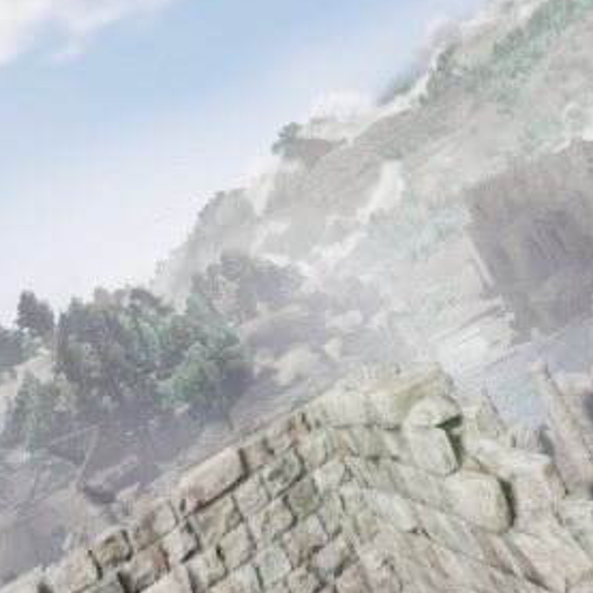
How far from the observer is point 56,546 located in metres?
51.3

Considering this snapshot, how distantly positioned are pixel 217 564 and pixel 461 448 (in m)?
3.98

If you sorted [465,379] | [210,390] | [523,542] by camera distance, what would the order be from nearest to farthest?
[523,542], [465,379], [210,390]

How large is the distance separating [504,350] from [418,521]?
5546cm

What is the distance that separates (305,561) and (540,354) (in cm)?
4691

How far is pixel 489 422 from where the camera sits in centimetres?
690

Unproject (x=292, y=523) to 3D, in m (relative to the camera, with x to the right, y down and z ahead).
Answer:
(-0.02, 2.81, 9.71)

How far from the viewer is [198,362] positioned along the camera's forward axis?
225 feet

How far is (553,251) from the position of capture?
2752 inches

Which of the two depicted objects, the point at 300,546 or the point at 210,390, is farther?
the point at 210,390

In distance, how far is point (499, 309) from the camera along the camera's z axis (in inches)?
2813

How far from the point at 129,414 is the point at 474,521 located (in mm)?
79373

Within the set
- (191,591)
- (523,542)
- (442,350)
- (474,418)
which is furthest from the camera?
(442,350)

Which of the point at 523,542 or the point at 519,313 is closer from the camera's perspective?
the point at 523,542

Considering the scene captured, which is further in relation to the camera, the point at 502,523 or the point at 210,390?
the point at 210,390

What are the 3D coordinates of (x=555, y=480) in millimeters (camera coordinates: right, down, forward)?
(2234, 1501, 6218)

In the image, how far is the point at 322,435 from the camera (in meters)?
9.64

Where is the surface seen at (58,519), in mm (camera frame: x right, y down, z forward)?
(-15863, 14246, 51113)

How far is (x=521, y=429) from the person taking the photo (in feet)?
87.8

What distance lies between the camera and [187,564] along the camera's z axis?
9.29 meters

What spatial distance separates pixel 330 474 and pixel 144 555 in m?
2.44

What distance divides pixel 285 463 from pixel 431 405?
10.9 ft

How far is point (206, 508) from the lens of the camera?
31.0 ft
